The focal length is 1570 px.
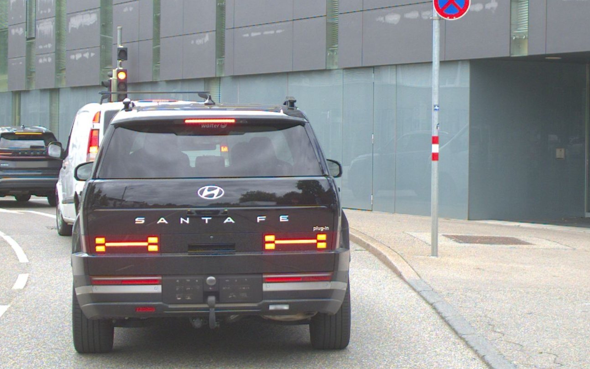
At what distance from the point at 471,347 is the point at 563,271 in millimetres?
5619

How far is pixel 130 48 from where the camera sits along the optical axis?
4101 cm

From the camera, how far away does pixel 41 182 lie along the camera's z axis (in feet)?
104

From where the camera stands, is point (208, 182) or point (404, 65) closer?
point (208, 182)

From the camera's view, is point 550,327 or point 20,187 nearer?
point 550,327

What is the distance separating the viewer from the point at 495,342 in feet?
37.1

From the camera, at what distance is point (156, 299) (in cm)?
975

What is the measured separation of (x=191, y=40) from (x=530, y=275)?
23.3 meters

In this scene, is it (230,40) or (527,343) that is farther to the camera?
(230,40)

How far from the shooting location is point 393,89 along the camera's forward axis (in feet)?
97.8

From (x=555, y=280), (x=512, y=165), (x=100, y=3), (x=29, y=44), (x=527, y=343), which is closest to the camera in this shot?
(x=527, y=343)

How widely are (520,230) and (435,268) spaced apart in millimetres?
7447

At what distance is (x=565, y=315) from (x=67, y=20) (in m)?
36.3

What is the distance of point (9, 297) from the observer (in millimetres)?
14783

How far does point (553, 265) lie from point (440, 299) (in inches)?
146

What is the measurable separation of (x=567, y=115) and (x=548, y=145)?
67 centimetres

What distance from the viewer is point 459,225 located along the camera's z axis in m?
24.2

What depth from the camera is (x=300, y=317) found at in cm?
983

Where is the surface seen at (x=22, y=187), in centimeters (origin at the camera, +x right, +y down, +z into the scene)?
(-549, 6, 3154)

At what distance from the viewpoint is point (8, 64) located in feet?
175

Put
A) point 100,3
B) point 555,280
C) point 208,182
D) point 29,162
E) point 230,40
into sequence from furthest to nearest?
1. point 100,3
2. point 230,40
3. point 29,162
4. point 555,280
5. point 208,182

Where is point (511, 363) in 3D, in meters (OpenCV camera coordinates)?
(1.42, 1.16, 10.27)

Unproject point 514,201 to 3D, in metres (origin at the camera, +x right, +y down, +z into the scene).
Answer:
(3.84, 0.29, 27.42)
